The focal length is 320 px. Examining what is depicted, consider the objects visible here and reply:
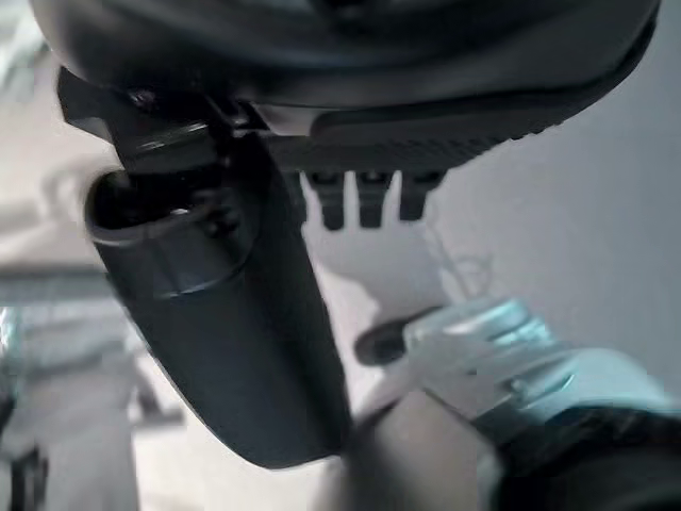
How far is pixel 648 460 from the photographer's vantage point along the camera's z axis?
5.02 inches

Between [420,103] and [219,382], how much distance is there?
3.04 inches

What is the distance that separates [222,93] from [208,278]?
0.111 feet

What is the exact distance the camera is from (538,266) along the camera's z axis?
554 millimetres

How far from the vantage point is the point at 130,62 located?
2.08 inches

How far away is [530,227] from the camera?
22.14 inches

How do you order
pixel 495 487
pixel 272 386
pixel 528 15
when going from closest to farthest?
1. pixel 528 15
2. pixel 272 386
3. pixel 495 487

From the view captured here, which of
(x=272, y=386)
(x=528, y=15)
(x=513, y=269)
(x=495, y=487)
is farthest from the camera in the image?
(x=513, y=269)

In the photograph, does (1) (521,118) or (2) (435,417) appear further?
(2) (435,417)

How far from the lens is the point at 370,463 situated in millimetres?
138

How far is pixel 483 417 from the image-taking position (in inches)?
6.38

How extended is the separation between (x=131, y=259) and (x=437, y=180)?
9.1 centimetres

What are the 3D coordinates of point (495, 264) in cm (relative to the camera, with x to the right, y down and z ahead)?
(27.3, -0.3, 55.9)

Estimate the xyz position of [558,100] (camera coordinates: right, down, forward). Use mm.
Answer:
(45, -34, 66)

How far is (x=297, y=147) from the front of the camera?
8.4 cm

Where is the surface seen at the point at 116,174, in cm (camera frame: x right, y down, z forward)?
(-4.2, -1.8, 6.1)

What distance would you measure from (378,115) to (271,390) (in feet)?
0.23

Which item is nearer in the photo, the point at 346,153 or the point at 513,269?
the point at 346,153

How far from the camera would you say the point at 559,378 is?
170 mm

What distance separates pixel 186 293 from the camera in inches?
2.40

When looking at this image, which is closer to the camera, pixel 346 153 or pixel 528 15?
pixel 528 15
